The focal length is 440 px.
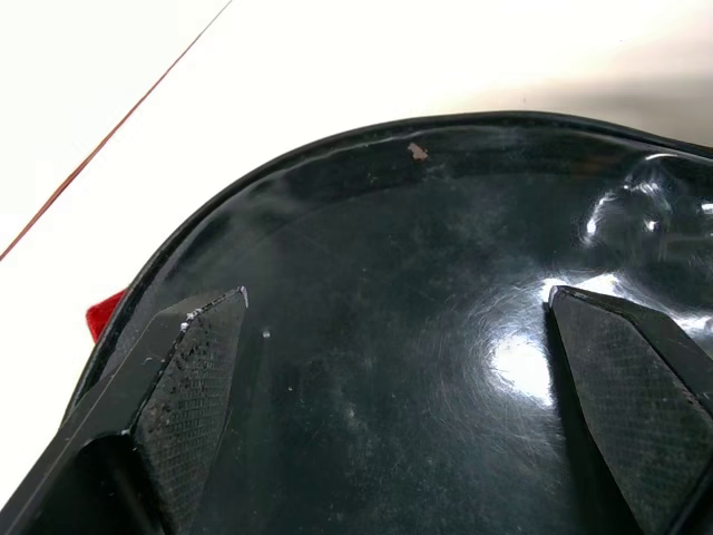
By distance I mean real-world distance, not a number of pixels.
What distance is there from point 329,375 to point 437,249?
44 millimetres

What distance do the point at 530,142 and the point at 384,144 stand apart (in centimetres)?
4.2

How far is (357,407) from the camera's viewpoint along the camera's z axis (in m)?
0.10

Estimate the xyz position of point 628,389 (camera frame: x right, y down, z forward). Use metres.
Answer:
(0.045, 0.020, 0.072)

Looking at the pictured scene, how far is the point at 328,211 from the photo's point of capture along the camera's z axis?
5.04 inches

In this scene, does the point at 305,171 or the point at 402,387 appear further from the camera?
the point at 305,171

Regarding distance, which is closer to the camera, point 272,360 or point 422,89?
point 272,360

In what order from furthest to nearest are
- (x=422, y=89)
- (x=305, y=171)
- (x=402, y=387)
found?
1. (x=422, y=89)
2. (x=305, y=171)
3. (x=402, y=387)

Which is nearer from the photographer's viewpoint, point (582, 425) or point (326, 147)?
point (582, 425)

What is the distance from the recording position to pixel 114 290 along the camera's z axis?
0.13 metres

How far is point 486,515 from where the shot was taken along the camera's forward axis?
0.267 feet

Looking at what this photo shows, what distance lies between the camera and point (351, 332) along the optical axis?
0.351 ft

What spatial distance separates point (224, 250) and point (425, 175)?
6.1cm

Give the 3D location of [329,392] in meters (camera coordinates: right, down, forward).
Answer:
(-0.006, 0.028, 0.099)

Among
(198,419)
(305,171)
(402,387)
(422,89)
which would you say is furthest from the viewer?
(422,89)

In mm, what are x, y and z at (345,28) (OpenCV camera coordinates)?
(-4, -111, 200)

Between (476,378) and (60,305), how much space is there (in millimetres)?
120

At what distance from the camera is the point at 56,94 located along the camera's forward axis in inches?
7.87

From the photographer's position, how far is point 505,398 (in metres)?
0.09

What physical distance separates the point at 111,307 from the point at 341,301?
0.06 metres

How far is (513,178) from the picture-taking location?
0.12 meters

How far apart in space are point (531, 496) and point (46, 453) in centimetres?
8.0

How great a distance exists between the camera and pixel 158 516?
0.06m
